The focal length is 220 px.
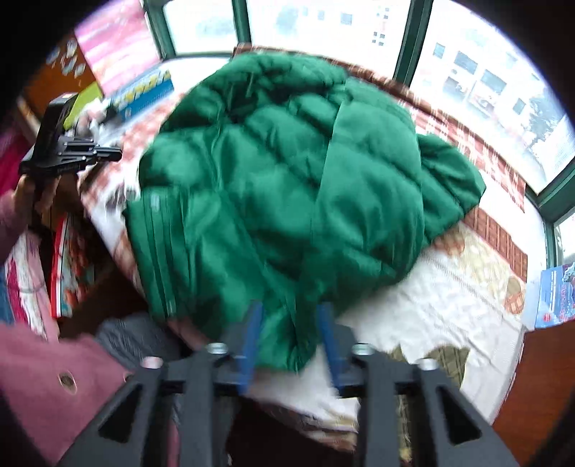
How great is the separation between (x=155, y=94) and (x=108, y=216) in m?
0.502

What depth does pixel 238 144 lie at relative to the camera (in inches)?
10.40

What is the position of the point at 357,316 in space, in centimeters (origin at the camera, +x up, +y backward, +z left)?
(-8.7, -25.9, -8.7)

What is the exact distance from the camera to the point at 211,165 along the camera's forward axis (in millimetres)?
254

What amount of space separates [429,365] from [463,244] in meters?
0.344

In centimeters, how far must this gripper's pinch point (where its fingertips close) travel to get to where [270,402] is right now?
17.3

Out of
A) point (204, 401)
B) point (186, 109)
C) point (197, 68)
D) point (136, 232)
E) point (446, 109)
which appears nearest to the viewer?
point (204, 401)

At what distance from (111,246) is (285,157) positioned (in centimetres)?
33.9

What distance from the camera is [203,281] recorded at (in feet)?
0.623

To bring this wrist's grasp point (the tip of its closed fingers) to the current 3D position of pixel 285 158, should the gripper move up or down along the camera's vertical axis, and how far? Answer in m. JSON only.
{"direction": "up", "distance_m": 0.148}

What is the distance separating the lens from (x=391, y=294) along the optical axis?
270mm

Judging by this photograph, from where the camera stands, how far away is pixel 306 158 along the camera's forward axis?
25.9cm

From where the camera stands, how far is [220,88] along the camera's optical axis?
0.274 meters

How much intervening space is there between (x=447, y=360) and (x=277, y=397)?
241 mm

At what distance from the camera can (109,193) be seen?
354 millimetres

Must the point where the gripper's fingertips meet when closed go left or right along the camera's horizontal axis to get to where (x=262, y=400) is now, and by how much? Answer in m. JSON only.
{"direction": "left", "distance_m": 0.033}

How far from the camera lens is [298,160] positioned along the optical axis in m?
0.258

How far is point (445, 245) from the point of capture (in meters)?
0.296

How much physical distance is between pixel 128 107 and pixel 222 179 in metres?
0.623

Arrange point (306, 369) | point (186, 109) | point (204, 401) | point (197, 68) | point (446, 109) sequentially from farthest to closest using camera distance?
1. point (197, 68)
2. point (446, 109)
3. point (186, 109)
4. point (306, 369)
5. point (204, 401)

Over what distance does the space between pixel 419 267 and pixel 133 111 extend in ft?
2.898

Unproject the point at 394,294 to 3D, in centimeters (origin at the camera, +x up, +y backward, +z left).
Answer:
(-6.3, -27.0, -14.3)

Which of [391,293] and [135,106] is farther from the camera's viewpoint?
[135,106]

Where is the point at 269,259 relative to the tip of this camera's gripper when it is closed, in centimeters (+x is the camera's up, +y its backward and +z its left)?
(2.5, -9.9, 2.1)

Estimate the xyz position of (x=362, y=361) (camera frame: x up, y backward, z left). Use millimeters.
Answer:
(-42, -71, -27)

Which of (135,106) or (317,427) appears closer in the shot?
(317,427)
